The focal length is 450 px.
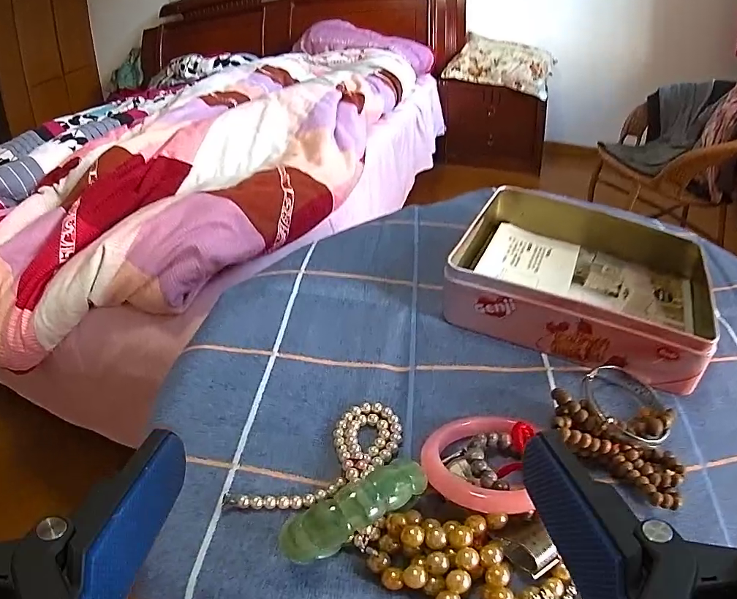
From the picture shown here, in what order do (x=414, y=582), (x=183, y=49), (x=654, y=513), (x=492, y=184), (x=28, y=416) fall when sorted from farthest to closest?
(x=183, y=49) → (x=492, y=184) → (x=28, y=416) → (x=654, y=513) → (x=414, y=582)

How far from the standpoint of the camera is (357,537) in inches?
7.41

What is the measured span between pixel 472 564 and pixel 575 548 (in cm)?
11.0

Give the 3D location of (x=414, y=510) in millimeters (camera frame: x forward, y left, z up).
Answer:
(197, -22, -100)

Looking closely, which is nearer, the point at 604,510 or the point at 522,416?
the point at 604,510

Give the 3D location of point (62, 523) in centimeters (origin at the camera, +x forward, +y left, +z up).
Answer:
(6.4, 5.8, -4.3)

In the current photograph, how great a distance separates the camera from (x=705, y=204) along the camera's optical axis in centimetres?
101.7

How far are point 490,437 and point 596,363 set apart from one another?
0.349ft

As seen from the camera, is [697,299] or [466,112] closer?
[697,299]

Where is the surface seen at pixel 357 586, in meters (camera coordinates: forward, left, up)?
(0.173, 0.004, -0.129)

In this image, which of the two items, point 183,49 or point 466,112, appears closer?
point 466,112

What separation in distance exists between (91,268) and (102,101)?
333.9 centimetres

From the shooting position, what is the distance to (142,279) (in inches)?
22.55

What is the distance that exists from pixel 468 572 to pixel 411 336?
6.94 inches

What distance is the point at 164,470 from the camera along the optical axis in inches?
3.74

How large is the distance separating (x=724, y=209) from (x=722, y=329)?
3.684ft

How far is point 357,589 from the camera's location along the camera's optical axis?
17.2cm

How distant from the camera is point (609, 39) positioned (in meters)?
1.917

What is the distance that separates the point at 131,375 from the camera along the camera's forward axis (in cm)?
62.7

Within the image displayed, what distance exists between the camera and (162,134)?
881 mm

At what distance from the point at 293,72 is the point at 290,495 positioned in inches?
70.38

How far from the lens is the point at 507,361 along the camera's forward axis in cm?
29.3

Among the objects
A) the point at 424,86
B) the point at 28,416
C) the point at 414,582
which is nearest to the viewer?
the point at 414,582
